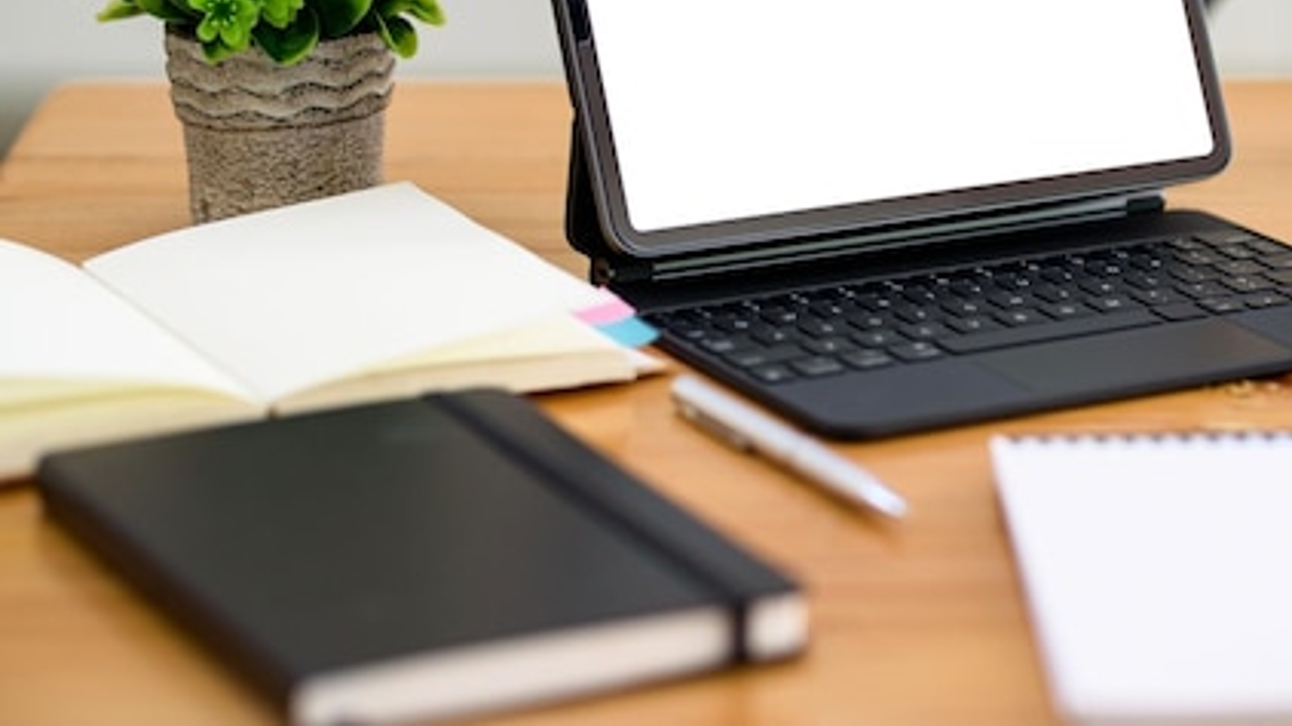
- What width must the gripper clear to close on the textured concrete pot? (in m)
- I'd put it at 0.07 metres.
- need width of the white pen
(in m)
- That'd be about 0.01 metres.
- Let me know the depth of the white pen. (in m)
- Looks like 1.15 metres.
